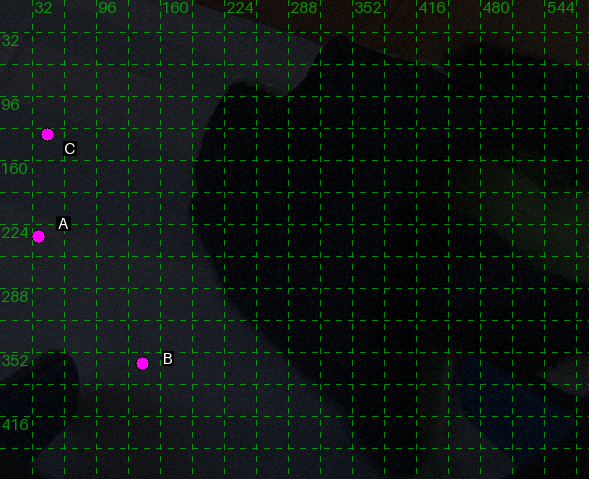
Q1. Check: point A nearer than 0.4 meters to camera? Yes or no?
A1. yes

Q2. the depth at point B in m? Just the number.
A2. 0.167

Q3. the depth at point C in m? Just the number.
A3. 0.222

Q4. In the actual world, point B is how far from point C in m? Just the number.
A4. 0.107

